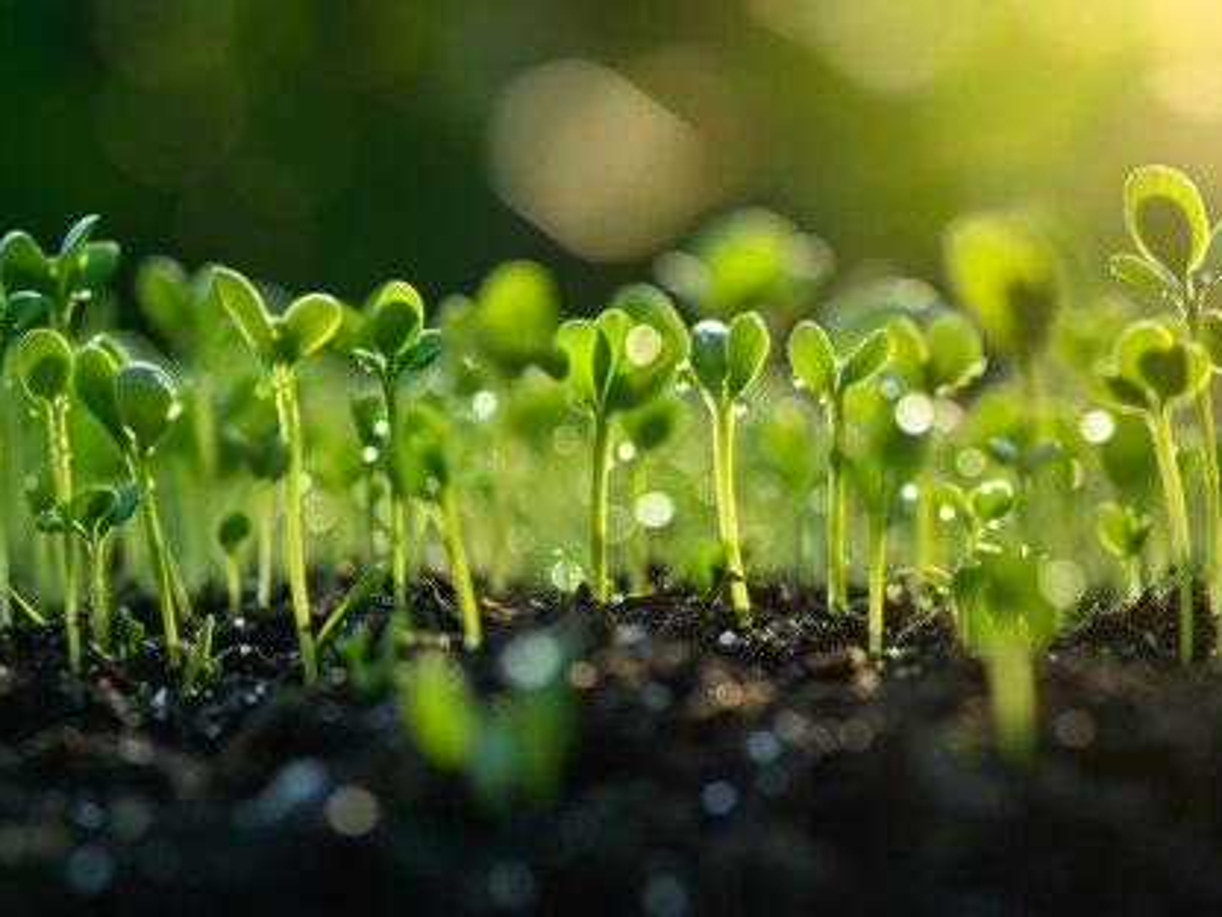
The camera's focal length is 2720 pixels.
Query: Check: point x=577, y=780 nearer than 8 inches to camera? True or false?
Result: False
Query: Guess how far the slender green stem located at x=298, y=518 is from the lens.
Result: I'd say 34.4 centimeters.
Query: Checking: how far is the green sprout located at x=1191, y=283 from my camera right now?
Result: Estimated at 33.1 centimeters.
